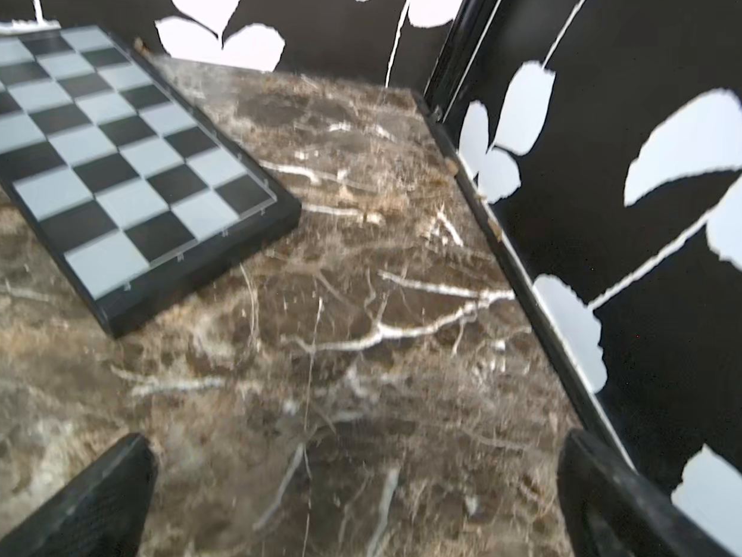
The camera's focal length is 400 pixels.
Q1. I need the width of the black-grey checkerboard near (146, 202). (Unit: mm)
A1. 145 millimeters

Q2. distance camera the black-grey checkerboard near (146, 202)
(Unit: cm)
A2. 26.3 centimeters

